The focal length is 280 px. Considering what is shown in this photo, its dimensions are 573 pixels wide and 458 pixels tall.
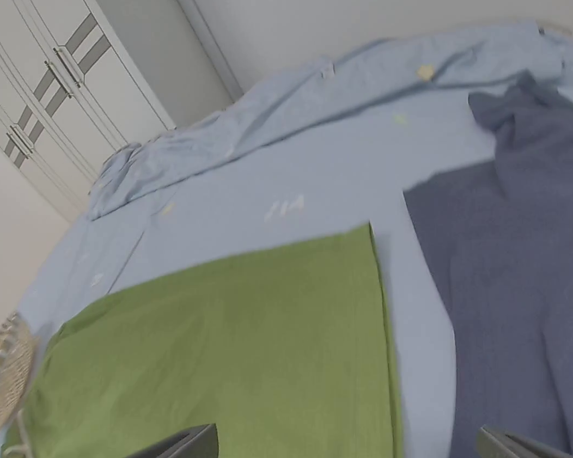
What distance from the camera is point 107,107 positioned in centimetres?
125.2

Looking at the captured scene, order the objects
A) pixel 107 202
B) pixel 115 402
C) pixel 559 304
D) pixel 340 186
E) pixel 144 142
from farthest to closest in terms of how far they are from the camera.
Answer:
1. pixel 144 142
2. pixel 107 202
3. pixel 340 186
4. pixel 115 402
5. pixel 559 304

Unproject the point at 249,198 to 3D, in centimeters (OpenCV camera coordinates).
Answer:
(-5.1, -4.3, 40.4)

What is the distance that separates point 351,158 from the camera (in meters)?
0.364

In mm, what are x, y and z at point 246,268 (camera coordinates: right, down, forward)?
(-37, 36, 263)

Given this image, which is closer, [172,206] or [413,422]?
[413,422]

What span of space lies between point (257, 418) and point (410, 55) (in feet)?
1.921

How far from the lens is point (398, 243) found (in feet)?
0.726

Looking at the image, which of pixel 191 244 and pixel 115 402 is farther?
pixel 191 244

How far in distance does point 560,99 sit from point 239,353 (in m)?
0.452

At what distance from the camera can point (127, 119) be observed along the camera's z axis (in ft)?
4.209

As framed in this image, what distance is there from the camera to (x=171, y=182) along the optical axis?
664mm

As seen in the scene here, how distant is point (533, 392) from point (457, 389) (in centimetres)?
4.1

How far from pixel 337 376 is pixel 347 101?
462 millimetres

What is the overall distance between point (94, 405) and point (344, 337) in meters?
0.242

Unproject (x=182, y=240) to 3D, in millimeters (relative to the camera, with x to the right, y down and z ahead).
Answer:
(-150, 14, 408)

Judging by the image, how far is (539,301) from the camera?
0.399 feet

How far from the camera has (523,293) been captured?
13.1 centimetres

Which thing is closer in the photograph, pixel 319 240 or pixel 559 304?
pixel 559 304

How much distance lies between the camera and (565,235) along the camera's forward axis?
13.7 cm

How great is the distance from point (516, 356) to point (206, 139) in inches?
26.32

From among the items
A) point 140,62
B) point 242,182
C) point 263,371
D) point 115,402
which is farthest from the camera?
point 140,62

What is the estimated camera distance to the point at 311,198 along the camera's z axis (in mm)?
331
